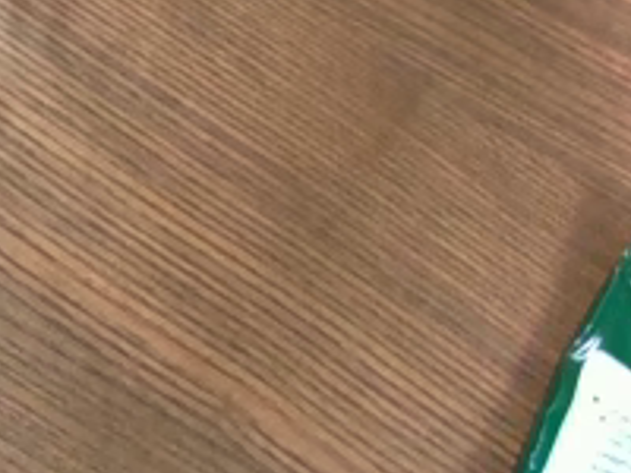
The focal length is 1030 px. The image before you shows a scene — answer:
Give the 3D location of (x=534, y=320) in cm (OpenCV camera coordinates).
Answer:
(4.9, 1.9, 25.9)

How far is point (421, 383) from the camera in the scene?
24.7 cm

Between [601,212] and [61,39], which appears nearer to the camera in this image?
[61,39]

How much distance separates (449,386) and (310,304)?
3.7 centimetres

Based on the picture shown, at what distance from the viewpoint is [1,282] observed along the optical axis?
8.68 inches

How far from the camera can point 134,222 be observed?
0.232m

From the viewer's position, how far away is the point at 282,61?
251 mm

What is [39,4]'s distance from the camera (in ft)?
0.768

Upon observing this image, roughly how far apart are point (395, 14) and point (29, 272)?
0.365 feet

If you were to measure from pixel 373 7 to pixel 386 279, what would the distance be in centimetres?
6.7

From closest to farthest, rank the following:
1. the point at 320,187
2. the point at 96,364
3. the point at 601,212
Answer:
1. the point at 96,364
2. the point at 320,187
3. the point at 601,212

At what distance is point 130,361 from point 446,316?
0.246ft

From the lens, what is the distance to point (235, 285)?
237 millimetres

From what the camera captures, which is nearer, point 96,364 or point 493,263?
point 96,364

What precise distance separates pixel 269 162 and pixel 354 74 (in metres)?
0.032

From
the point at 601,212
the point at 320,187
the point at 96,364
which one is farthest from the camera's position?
the point at 601,212

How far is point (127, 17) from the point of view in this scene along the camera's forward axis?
24.0cm

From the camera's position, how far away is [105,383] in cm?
22.4

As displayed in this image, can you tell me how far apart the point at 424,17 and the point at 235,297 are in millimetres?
86

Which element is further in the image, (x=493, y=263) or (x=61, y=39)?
(x=493, y=263)

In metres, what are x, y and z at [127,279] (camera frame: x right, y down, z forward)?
(-0.042, 0.010, 0.230)

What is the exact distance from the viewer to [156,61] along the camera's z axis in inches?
9.47

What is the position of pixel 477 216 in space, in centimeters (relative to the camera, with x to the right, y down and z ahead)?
(3.7, -0.5, 25.9)
